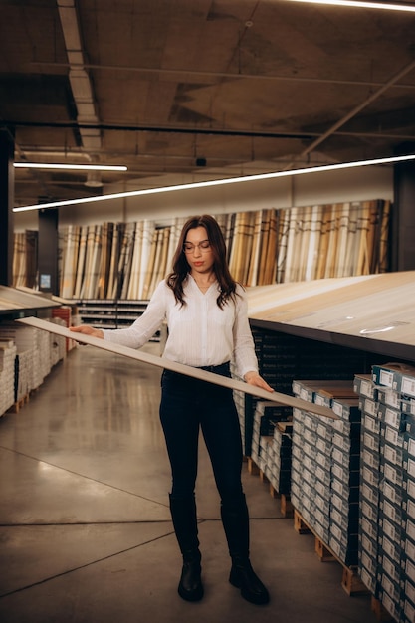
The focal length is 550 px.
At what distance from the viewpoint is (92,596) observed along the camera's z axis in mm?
2186

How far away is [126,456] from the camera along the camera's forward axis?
4164 mm

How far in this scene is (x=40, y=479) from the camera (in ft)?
11.9

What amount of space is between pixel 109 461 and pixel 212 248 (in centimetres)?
242

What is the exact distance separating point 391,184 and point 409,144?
139 cm

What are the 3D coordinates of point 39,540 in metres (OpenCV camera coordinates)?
(-0.83, 1.13, 2.71)

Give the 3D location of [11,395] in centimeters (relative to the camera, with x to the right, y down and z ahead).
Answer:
(-193, 83, 538)

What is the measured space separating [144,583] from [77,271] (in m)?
12.4

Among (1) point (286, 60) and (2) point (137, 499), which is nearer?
(2) point (137, 499)

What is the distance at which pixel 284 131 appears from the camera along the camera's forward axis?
8914 millimetres

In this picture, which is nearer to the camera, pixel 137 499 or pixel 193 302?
pixel 193 302

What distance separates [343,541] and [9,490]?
84.8 inches

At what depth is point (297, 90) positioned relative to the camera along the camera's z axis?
7590 millimetres

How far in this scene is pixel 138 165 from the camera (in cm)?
1165

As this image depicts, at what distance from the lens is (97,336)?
82.9 inches

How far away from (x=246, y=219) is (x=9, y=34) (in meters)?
6.67

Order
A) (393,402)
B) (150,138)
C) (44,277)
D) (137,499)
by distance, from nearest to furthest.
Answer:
(393,402)
(137,499)
(150,138)
(44,277)

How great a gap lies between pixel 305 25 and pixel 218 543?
528 centimetres

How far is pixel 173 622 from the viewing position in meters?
2.01

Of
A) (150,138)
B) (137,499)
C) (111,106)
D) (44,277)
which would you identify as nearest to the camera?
(137,499)

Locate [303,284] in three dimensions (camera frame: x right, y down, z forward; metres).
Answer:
(0.88, -0.25, 5.02)

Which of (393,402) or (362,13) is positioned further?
(362,13)

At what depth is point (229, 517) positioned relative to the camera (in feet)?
7.09
